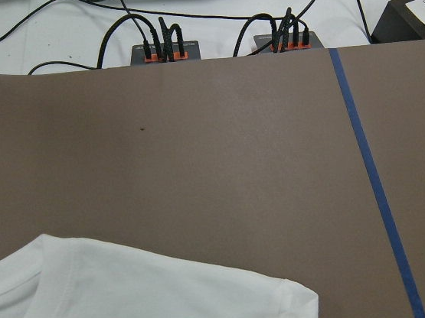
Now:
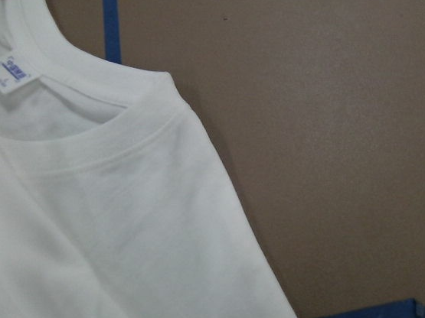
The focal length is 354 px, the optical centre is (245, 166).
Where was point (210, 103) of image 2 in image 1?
out of view
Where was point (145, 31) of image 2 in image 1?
out of view
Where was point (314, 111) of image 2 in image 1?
out of view
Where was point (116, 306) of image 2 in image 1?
out of view
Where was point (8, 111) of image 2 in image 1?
out of view
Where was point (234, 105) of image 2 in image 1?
out of view
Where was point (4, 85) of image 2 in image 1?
out of view
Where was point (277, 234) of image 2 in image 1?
out of view
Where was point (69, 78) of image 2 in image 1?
out of view
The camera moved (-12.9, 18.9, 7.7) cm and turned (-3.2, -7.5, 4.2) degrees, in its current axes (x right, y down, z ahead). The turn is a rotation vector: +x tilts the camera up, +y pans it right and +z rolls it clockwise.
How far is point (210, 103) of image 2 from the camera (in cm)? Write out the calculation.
In image 1: out of view, so can't triangulate
Depth ≈ 20.6 cm
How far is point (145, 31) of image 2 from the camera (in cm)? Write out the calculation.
In image 1: out of view, so can't triangulate
Depth ≈ 23.1 cm
